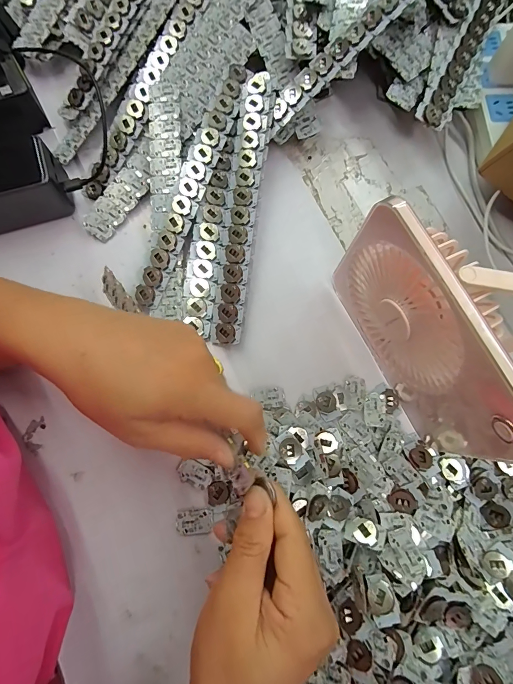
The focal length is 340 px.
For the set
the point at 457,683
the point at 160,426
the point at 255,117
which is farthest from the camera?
the point at 255,117

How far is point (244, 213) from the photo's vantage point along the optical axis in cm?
30.9

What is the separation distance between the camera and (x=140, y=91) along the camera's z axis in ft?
1.11

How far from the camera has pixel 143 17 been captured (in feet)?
1.13

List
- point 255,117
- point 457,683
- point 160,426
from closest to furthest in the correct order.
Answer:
point 160,426 → point 457,683 → point 255,117

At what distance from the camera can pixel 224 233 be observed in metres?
0.32

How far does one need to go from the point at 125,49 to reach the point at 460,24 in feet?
1.10

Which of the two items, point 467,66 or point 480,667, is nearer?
point 480,667

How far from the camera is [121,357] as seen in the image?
19.0 centimetres

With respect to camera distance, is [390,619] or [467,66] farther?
[467,66]

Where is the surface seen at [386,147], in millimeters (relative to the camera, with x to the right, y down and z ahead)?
(141, -212, 369)

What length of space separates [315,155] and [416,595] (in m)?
0.40

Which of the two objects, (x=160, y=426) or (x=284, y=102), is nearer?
(x=160, y=426)

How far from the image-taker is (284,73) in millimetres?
343

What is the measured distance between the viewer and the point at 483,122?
0.34 m

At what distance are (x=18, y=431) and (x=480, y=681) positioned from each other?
399mm

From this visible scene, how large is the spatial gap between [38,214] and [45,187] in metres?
0.04

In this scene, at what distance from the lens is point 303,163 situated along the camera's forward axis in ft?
1.18

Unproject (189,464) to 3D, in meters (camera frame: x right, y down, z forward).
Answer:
(-0.056, 0.104, 0.286)

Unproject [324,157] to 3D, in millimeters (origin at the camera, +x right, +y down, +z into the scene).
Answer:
(72, -196, 361)

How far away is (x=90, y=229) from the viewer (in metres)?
0.33

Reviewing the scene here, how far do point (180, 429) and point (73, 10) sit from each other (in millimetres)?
438

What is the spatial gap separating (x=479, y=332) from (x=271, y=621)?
0.19m
